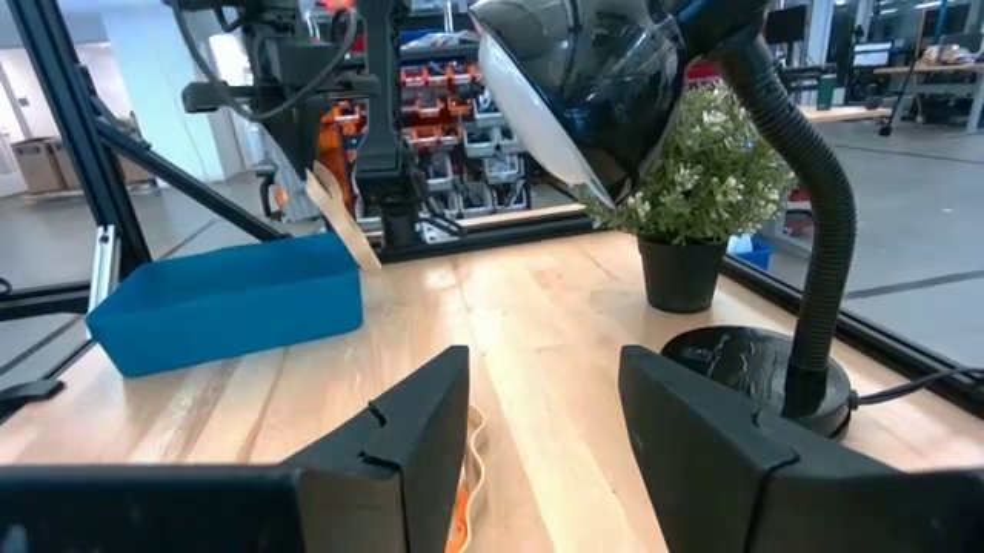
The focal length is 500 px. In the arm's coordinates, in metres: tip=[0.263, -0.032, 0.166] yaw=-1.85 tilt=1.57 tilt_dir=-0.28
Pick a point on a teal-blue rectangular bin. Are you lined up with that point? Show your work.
Teal-blue rectangular bin: pixel (231, 301)
Spot straight below the gripper: below the picture
Gap right in the picture ≈ -0.273 m
Gap up in the picture ≈ 0.337 m
Picture right, in the arm's axes = (cos(yaw), sin(yaw)) = (cos(-1.85), sin(-1.85)) = (-0.276, -0.961)
Picture up, in the arm's axes = (-sin(yaw), cos(yaw)) = (0.961, -0.276)
Move = gap right * picture right + gap up * picture up = -0.273 * (-0.276, -0.961) + 0.337 * (0.961, -0.276) = (0.399, 0.169) m
New position = tip + move = (0.263, -0.032) + (0.399, 0.169) = (0.662, 0.137) m
Distance to move = sqrt(0.399^2 + 0.169^2) = 0.433 m
Lined up (within 0.02 m)? 0.433 >= 0.02, so no
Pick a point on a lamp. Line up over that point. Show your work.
Lamp: pixel (586, 60)
Spot straight below the gripper: below the picture
Gap right in the picture ≈ 0.039 m
Gap up in the picture ≈ 0.156 m
Picture right, in the arm's axes = (cos(yaw), sin(yaw)) = (cos(-1.85), sin(-1.85)) = (-0.276, -0.961)
Picture up, in the arm's axes = (-sin(yaw), cos(yaw)) = (0.961, -0.276)
Move = gap right * picture right + gap up * picture up = 0.039 * (-0.276, -0.961) + 0.156 * (0.961, -0.276) = (0.139, -0.081) m
New position = tip + move = (0.263, -0.032) + (0.139, -0.081) = (0.402, -0.113) m
Distance to move = sqrt(0.139^2 + (-0.081)^2) = 0.161 m
Lined up to begin with (within 0.02 m)? 0.161 >= 0.02, so no
